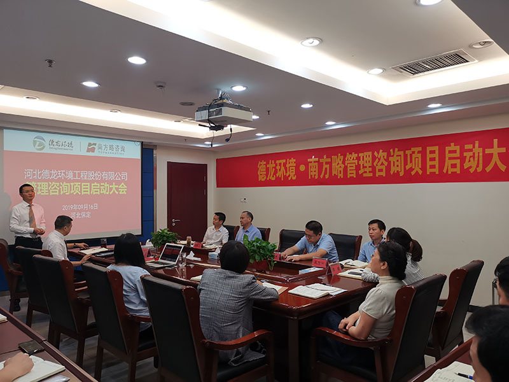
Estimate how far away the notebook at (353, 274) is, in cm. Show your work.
Edges: (338, 274), (361, 277)
Physical span ~ 23.4 cm
Span in pixels = sqrt((361 - 338)**2 + (277 - 274)**2) = 23 px
Focal length ~ 400 px
Distance = focal length * physical span / span in pixels = 400 * 23.4 / 23 = 407.0 cm
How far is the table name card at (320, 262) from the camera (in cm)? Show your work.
Edges: (312, 261), (327, 263)
Physical span ~ 18.4 cm
Span in pixels = sqrt((327 - 312)**2 + (263 - 261)**2) = 15 px
Distance = focal length * physical span / span in pixels = 400 * 18.4 / 15 = 490.7 cm
